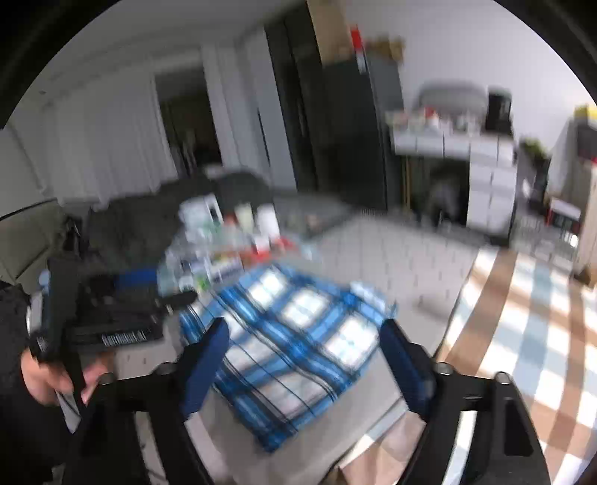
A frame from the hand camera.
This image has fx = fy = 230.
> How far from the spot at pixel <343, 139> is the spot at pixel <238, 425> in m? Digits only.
1.81
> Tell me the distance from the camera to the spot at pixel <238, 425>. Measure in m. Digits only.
0.23
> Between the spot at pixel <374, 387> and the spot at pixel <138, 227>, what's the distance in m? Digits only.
1.23
